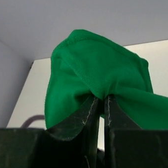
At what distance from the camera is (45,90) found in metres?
0.87

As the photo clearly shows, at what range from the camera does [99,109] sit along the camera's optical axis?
0.10 metres

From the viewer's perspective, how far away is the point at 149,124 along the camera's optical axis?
0.514ft

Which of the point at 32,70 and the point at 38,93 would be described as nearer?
the point at 38,93

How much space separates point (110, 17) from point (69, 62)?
0.51m

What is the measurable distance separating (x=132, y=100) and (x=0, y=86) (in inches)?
35.48

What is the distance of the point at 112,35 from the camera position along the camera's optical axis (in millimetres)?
685

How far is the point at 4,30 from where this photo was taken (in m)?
0.84

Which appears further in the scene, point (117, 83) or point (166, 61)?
point (166, 61)

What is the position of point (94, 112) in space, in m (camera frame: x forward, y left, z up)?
(0.100, -0.006, -0.014)

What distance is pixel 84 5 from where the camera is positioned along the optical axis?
1.944 feet

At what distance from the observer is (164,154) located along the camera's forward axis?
0.03 meters

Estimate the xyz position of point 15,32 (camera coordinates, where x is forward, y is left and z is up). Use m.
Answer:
(0.844, 0.286, 0.215)

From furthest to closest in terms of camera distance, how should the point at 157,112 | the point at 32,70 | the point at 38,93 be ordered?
the point at 32,70
the point at 38,93
the point at 157,112

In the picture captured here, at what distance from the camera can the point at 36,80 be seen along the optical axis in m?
0.94

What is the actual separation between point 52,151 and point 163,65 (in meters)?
0.63

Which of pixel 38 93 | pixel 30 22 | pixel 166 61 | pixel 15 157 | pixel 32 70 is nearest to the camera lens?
pixel 15 157

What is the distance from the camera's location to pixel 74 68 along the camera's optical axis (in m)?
0.15

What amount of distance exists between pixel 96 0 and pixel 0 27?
0.47 meters

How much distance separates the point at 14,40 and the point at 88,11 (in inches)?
17.09

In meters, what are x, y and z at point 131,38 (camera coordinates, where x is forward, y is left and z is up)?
(0.675, -0.170, 0.161)

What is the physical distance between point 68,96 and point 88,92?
22 millimetres
